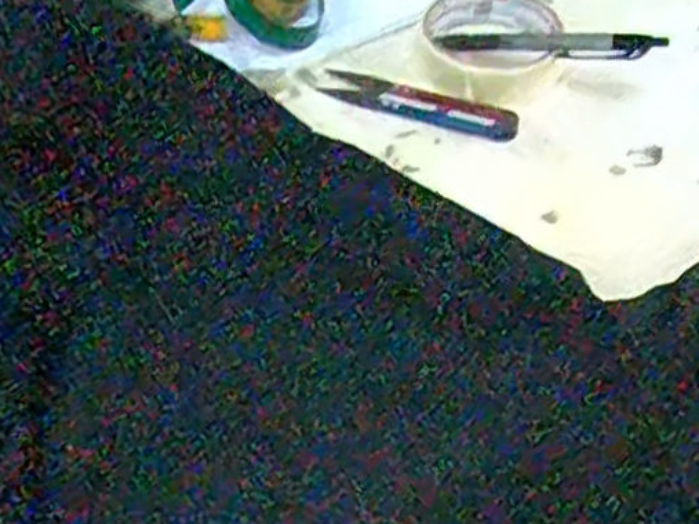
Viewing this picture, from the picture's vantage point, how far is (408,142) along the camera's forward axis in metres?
0.511

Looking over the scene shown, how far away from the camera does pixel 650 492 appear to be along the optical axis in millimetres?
352

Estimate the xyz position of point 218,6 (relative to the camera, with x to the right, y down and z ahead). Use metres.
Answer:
(-0.079, -0.155, 0.572)

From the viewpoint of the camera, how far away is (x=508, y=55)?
524mm

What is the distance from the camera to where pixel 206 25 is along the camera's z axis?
22.27 inches

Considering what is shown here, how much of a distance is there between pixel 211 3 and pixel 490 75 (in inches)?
7.12

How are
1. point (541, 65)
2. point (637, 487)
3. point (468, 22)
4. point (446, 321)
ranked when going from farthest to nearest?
point (468, 22) > point (541, 65) > point (446, 321) > point (637, 487)

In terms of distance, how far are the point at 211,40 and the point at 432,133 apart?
147 mm

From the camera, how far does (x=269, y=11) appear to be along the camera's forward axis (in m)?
0.558

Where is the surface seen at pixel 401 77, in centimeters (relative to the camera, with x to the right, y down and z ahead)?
(3.0, -10.6, 54.2)

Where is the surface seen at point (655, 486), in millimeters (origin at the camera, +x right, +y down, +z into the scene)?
(116, 85, 353)

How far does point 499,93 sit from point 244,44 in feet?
0.501

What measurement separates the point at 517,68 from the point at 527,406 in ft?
0.725

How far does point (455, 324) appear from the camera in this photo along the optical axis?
1.272 ft

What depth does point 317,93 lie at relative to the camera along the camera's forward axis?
1.782 feet

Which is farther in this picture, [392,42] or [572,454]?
[392,42]

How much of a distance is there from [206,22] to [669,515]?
383 millimetres

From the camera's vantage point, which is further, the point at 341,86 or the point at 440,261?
the point at 341,86

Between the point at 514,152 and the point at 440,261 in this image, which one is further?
the point at 514,152

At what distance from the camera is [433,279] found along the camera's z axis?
0.393m

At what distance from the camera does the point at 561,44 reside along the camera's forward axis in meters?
0.513

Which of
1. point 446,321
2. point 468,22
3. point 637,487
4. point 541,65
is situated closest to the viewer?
point 637,487

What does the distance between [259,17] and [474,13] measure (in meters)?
0.132
